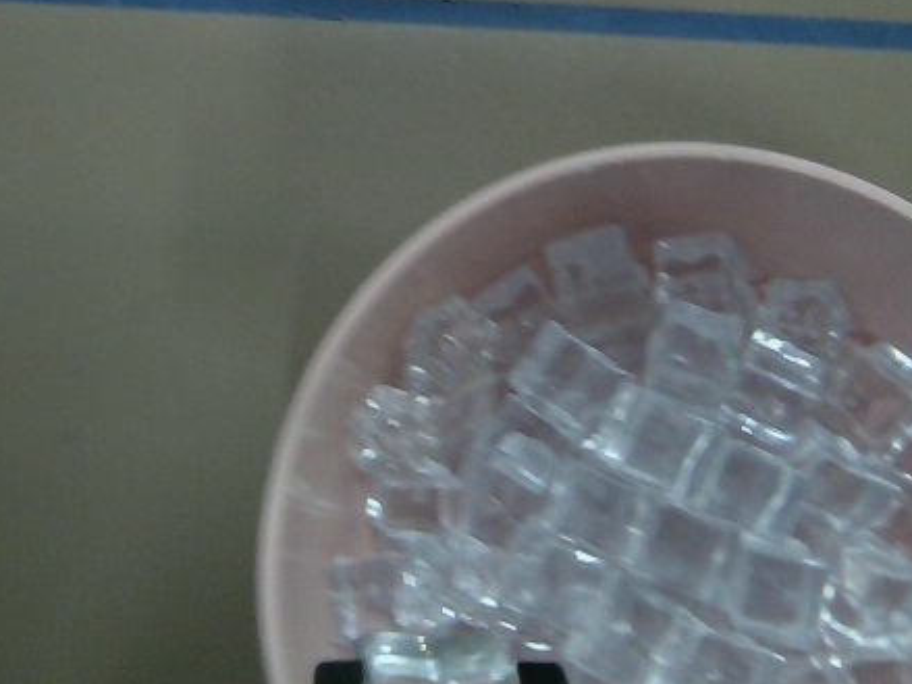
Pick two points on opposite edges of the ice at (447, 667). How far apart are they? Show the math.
Real size ≈ 2.7 cm
Opposite edges: (364, 667), (514, 667)
Apparent size = 514 − 364 = 150 px
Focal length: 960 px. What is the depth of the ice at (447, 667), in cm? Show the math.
Depth = focal length × real size / apparent size = 960 × 2.7 / 150 = 17.3 cm
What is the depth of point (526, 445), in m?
0.27
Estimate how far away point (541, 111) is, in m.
0.33
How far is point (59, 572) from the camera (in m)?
0.32
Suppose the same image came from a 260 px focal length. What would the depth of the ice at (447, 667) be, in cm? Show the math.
Depth = focal length × real size / apparent size = 260 × 2.7 / 150 = 4.7 cm
